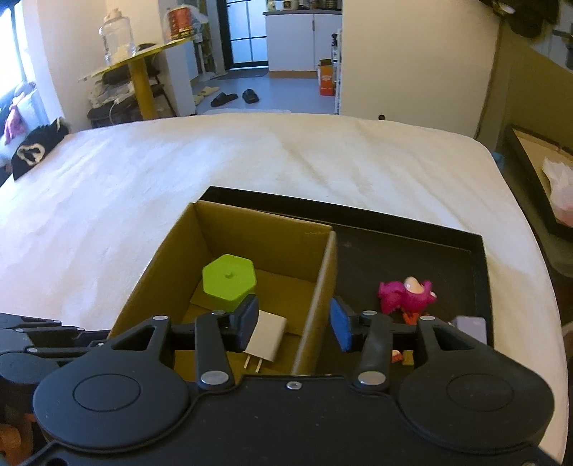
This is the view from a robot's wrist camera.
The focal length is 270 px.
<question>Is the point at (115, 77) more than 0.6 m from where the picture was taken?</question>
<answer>Yep.</answer>
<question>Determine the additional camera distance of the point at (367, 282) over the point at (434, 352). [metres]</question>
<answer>0.26</answer>
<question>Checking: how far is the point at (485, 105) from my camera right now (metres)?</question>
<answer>1.21</answer>
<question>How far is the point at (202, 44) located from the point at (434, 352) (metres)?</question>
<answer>3.45</answer>
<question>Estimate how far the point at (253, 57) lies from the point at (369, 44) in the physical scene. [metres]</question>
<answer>2.12</answer>
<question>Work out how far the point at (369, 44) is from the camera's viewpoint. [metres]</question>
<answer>1.16</answer>
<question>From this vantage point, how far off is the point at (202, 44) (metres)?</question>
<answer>2.39</answer>
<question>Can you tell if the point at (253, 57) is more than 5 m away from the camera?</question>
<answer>Nope.</answer>
